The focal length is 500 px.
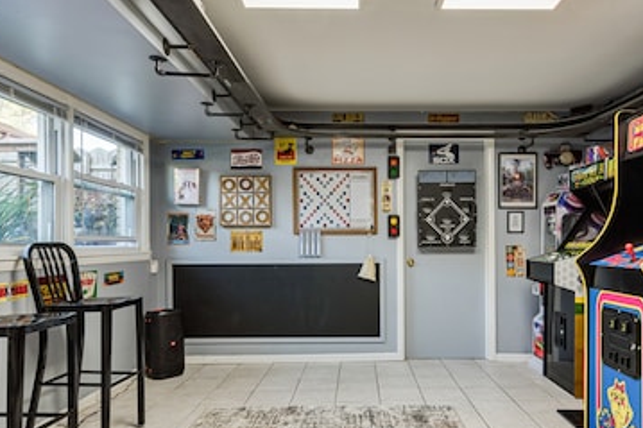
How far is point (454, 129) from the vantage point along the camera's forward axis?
15.6ft

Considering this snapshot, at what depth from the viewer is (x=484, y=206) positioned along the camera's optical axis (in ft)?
16.4

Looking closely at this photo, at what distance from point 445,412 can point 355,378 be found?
1.14m

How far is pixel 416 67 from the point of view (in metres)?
3.74

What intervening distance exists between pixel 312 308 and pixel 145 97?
2.50 metres

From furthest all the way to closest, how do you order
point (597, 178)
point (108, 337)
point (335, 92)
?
point (335, 92), point (597, 178), point (108, 337)

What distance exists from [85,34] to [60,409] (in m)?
2.38

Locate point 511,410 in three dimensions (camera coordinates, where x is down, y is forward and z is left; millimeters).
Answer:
(1417, 3412, -1371)

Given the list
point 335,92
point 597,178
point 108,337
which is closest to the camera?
point 108,337

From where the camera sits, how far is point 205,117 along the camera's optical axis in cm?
437

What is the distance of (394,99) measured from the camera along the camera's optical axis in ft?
15.3

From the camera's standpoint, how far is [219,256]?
5245 millimetres

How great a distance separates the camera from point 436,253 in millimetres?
5065

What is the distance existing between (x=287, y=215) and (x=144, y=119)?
1576 mm

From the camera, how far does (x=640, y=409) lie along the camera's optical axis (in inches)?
88.8

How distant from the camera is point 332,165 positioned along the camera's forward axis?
5.15 m

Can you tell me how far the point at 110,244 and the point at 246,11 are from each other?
2630 mm

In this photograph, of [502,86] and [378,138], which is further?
[378,138]

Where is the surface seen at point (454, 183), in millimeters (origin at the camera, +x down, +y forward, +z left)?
(-303, 5015, -1373)

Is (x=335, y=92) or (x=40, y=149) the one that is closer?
(x=40, y=149)

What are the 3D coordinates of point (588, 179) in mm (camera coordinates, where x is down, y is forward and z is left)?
(-261, 3698, -2078)

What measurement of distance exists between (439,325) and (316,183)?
1929 mm
